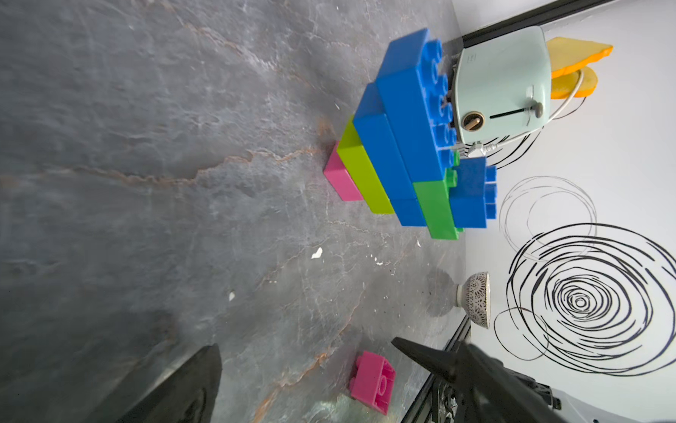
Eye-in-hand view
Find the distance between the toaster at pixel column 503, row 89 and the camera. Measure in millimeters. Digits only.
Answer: 460
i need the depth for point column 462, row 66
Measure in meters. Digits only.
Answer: 0.529
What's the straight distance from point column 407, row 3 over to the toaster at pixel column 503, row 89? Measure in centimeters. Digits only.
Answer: 24.9
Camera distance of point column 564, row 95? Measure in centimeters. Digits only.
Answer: 48.9
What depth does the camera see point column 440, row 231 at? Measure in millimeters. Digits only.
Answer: 184
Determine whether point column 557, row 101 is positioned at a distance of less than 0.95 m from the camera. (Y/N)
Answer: Y.
